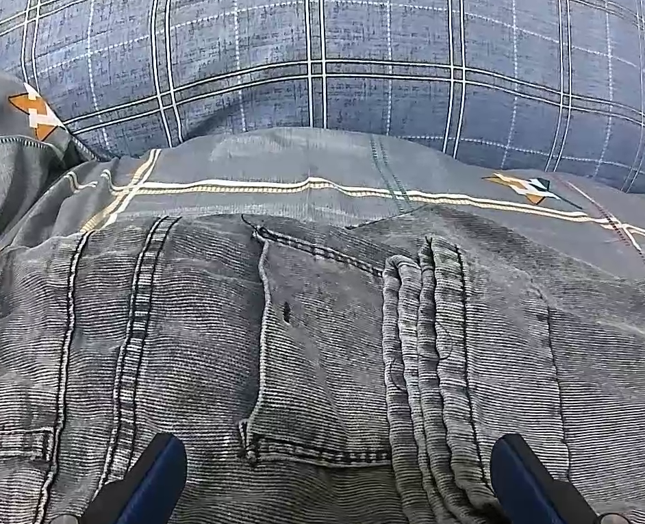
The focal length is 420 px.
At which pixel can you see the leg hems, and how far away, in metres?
(434, 389), 0.173 metres

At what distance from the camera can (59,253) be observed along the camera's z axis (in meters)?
0.185

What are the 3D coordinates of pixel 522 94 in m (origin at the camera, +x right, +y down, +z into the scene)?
(0.250, -0.223, 0.466)

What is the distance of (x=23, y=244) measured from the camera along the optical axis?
0.852 ft

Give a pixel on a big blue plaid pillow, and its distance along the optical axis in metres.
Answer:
(338,5), 0.408 metres

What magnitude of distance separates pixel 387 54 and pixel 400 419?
1.334ft

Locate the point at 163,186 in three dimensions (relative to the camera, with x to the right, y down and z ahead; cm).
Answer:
(-14.3, -7.1, 36.0)

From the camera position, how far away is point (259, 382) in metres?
0.153

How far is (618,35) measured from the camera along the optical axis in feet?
1.446

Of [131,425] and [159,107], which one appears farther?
[159,107]

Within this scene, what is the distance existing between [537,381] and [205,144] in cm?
37.9

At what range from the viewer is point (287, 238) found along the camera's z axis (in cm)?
22.3

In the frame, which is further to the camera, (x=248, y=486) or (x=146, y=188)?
(x=146, y=188)

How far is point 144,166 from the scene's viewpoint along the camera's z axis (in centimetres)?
39.6

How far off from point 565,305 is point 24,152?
47.1 cm

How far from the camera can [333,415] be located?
0.529 feet

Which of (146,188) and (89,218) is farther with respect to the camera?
(146,188)

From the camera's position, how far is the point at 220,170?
381 millimetres

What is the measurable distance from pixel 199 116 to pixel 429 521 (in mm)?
440
